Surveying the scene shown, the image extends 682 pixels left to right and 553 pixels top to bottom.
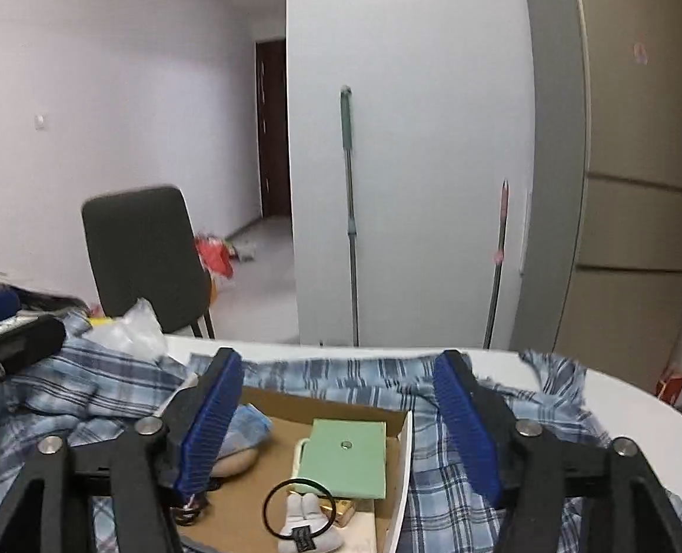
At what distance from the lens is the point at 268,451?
12.77 inches

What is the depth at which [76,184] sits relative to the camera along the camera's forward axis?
1.562 meters

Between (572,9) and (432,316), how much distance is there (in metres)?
1.257

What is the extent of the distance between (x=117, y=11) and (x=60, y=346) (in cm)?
254.2

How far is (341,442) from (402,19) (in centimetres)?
136.0

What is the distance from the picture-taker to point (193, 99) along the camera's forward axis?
2.594 meters

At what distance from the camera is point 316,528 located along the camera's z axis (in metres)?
0.216

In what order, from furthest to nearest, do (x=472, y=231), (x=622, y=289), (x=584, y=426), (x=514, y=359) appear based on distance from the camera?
(x=472, y=231) → (x=622, y=289) → (x=514, y=359) → (x=584, y=426)

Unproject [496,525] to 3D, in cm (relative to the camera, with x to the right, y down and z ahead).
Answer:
(13.2, 21.4, 23.3)

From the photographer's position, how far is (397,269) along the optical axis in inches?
56.48

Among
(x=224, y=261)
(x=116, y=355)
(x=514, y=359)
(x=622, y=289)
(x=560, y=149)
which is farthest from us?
(x=224, y=261)

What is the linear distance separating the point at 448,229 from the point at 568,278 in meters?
0.548

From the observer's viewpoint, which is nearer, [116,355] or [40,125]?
[116,355]

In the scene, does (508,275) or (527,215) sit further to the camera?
(508,275)

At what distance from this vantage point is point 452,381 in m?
0.105

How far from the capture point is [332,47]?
1161 mm

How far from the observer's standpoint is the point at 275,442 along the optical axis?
337mm

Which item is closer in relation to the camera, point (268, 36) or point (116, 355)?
point (116, 355)

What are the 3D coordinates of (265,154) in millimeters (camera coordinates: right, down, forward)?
(-884, -1422, 3986)

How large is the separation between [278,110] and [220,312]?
2647mm

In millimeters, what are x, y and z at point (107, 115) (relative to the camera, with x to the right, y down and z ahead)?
(-1415, -965, 1700)

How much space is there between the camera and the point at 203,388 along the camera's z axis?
9.3 centimetres

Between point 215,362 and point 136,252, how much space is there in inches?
41.68
